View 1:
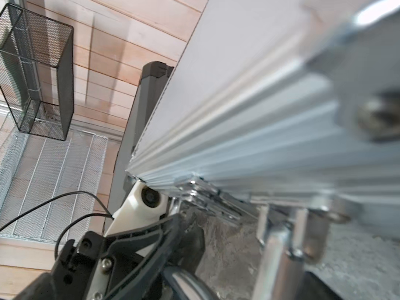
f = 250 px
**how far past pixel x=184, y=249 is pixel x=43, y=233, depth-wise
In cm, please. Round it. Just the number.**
53

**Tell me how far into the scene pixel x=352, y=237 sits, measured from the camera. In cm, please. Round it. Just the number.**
14

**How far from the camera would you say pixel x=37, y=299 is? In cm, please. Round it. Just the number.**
7

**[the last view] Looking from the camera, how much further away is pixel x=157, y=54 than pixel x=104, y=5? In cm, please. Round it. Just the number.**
11

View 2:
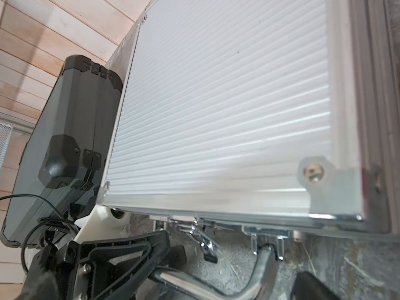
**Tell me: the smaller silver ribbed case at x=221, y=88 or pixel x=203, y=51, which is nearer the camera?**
smaller silver ribbed case at x=221, y=88

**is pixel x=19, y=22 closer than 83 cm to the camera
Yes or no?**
Yes.

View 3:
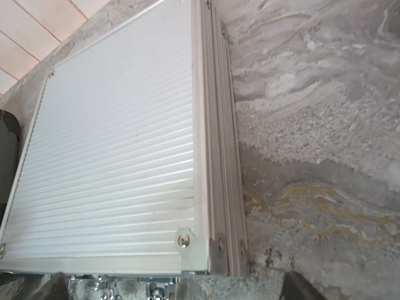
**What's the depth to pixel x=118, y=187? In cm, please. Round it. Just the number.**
16

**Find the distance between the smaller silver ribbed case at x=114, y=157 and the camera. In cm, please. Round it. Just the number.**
18

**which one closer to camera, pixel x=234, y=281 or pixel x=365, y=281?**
pixel x=365, y=281

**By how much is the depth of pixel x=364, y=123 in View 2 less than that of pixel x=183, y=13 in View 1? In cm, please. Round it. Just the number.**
43

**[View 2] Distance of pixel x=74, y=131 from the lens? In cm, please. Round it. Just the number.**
32

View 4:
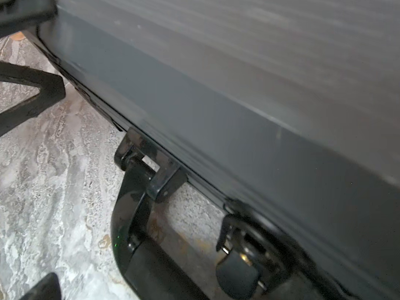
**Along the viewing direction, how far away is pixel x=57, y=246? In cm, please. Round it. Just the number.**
16

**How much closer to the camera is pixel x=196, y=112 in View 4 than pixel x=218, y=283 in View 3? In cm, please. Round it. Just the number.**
10

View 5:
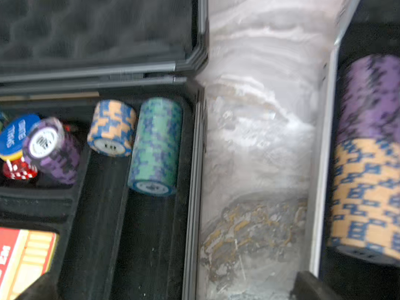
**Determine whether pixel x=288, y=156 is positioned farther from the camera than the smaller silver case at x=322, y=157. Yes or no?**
Yes.

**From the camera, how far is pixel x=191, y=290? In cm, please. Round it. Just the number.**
16

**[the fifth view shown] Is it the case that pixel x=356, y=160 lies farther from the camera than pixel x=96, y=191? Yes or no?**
No.

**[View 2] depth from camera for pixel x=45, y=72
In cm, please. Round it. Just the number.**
63

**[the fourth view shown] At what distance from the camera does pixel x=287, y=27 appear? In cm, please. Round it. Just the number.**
7

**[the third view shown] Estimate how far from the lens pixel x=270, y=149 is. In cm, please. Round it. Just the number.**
19

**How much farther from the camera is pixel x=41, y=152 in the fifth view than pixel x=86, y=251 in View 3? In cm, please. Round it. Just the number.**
5

